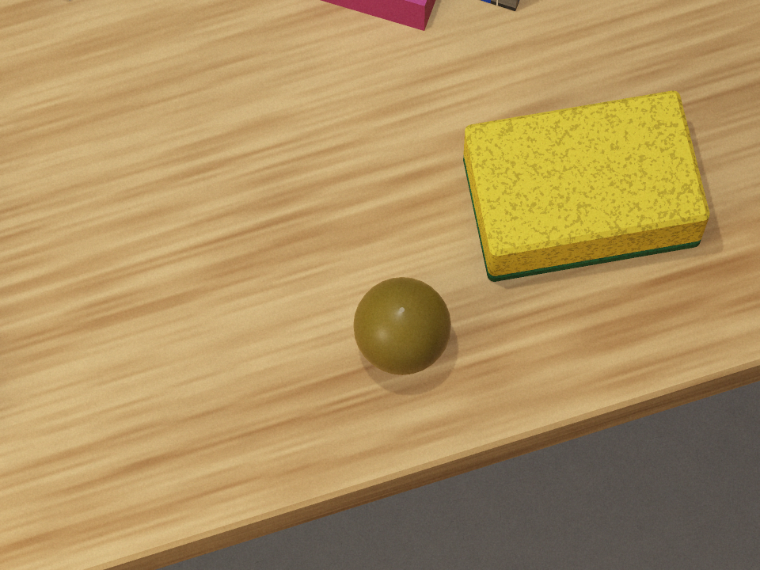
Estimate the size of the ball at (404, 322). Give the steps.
Actual size ~ 3.9 cm
Opposite edges: (367, 360), (436, 291)
Size in the image = sqrt((436 - 367)**2 + (360 - 291)**2) = 98 px
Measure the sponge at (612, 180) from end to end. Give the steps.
Actual size ~ 9.4 cm
Opposite edges: (473, 204), (698, 166)
Size in the image = sqrt((698 - 473)**2 + (204 - 166)**2) = 228 px
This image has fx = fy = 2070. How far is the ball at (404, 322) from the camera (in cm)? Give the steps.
Depth = focal length * actual size / size in the image = 2070 * 3.9 / 98 = 82.4 cm
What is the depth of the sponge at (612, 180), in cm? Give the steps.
Depth = focal length * actual size / size in the image = 2070 * 9.4 / 228 = 85.3 cm
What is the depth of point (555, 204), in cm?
84.6
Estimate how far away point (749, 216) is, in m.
0.88
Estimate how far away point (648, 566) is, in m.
1.59
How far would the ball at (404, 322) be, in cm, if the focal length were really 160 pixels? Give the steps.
Depth = focal length * actual size / size in the image = 160 * 3.9 / 98 = 6.4 cm
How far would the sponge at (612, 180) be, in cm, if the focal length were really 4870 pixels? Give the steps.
Depth = focal length * actual size / size in the image = 4870 * 9.4 / 228 = 200.8 cm
